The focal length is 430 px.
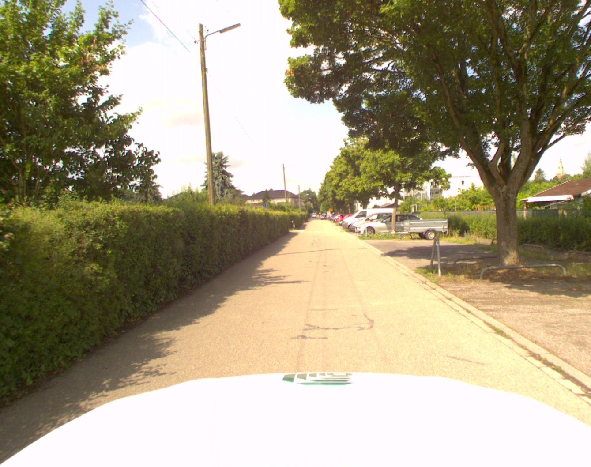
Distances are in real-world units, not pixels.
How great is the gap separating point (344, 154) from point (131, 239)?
33.5m

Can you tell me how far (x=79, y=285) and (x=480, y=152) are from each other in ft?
29.4

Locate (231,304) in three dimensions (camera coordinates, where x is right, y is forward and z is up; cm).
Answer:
(-106, 726, -116)

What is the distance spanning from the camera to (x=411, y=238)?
24.0 meters

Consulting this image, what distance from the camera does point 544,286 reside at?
8.13m

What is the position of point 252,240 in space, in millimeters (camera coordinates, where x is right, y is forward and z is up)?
(-1633, 16647, -249)

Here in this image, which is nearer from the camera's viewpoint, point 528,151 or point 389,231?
point 528,151

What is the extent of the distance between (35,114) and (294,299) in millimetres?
5079

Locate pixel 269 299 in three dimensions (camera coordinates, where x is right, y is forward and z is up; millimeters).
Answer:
(-464, 7690, -1136)

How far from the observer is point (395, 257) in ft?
46.7

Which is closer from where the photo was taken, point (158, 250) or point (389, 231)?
point (158, 250)

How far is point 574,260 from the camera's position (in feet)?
38.7

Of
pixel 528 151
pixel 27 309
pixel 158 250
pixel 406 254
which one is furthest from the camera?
pixel 406 254

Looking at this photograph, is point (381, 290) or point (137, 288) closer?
point (137, 288)

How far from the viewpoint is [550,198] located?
20.8 metres

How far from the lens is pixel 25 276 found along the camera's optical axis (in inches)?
158

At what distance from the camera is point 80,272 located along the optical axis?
485cm

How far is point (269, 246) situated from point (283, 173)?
3099cm

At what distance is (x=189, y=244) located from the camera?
8943 mm

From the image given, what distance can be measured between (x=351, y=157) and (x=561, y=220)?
25.5m

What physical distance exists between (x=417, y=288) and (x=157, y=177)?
551 cm

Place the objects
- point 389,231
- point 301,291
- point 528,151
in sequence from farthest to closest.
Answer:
point 389,231 → point 528,151 → point 301,291

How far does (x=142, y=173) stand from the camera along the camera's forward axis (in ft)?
26.0
